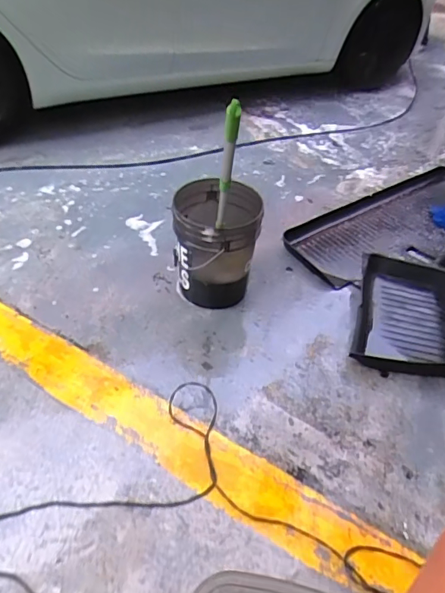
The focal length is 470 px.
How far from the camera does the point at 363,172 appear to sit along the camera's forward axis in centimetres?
265.9

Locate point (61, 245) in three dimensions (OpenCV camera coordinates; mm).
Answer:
(-682, -218, 1975)

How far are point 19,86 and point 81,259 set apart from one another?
122.0 centimetres

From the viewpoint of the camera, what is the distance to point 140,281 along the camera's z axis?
184.4 centimetres

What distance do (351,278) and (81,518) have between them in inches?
54.90

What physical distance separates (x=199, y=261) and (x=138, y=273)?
398mm

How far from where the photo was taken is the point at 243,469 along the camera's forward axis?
131.4 centimetres

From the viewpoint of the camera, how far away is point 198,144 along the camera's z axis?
281.7 cm

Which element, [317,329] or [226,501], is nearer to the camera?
[226,501]

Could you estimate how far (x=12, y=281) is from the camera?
69.94 inches

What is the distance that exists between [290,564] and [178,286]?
101.2 cm

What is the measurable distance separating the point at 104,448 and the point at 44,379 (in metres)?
0.33

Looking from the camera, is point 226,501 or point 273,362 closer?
point 226,501

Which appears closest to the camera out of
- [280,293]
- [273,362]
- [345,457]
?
[345,457]

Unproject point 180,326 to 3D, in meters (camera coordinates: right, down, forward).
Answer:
(-0.151, 0.108, 1.681)

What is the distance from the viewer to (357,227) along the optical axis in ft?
7.23

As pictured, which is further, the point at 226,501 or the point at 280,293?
the point at 280,293

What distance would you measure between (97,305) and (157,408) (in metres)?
0.49

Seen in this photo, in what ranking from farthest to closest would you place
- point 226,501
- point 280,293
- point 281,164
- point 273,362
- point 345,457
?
point 281,164 > point 280,293 > point 273,362 > point 345,457 > point 226,501

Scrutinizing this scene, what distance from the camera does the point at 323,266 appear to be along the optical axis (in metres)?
2.04

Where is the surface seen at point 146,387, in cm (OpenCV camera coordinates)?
(-24.3, 29.3, 149.3)

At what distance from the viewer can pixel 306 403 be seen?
1.50m

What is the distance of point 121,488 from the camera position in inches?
49.20
